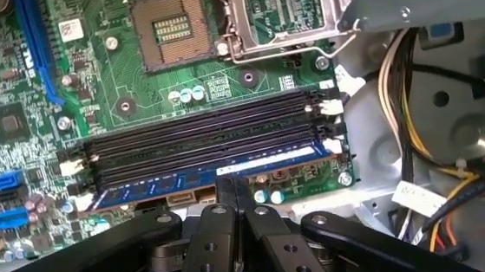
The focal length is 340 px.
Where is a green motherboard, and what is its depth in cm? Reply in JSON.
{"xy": [103, 85], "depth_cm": 20.2}
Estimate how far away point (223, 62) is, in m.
0.199
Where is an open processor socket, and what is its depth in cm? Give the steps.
Location: (173, 34)
Edge pixels: (139, 37), (205, 20)
Apparent size = sqrt((205 - 139)^2 + (37 - 20)^2) = 68 px
Physical size ≈ 3.9 cm
Depth = focal length * physical size / apparent size = 340 * 3.9 / 68 = 19.5 cm
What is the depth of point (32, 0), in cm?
19.2
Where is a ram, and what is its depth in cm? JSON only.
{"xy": [191, 178], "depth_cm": 19.1}
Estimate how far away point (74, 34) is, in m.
0.199
